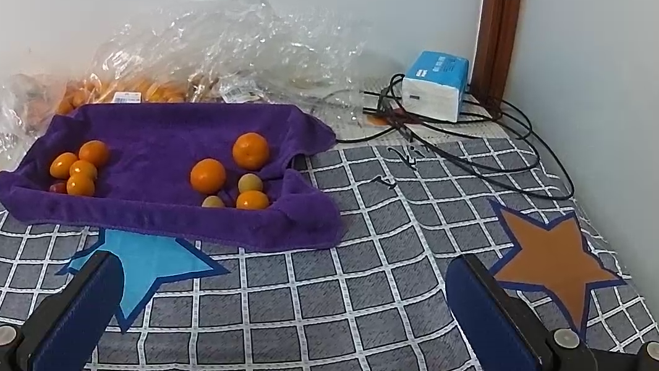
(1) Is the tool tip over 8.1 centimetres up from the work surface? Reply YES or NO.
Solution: YES
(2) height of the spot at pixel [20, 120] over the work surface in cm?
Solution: 4.9 centimetres
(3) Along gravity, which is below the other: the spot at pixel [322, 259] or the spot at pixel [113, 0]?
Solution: The spot at pixel [322, 259]
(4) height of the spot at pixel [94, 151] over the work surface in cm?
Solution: 3.1 centimetres
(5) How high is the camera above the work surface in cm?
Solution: 27.9 centimetres
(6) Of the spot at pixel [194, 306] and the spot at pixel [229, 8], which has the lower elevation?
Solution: The spot at pixel [194, 306]
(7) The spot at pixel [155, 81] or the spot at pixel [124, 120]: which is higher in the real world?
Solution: The spot at pixel [155, 81]
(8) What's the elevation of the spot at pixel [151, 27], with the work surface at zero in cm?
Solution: 12.0 centimetres
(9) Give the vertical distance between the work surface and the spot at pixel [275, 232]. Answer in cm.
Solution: 1.7 centimetres
